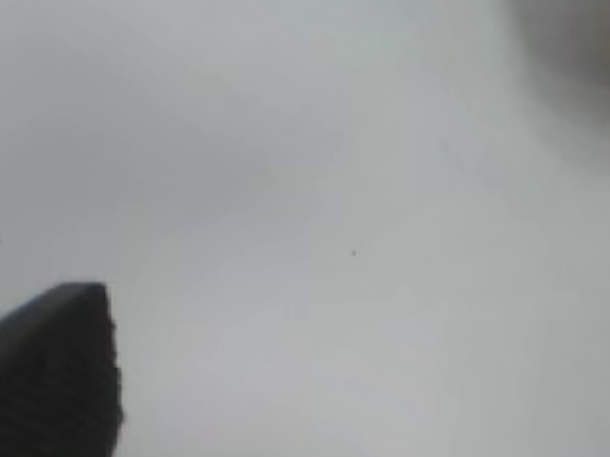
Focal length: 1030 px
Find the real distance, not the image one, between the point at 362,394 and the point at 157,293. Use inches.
3.6
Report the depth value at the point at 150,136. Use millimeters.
465
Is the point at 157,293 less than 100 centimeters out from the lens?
Yes.
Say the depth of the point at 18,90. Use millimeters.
483
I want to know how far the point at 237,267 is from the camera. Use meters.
0.425
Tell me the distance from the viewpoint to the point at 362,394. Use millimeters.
393
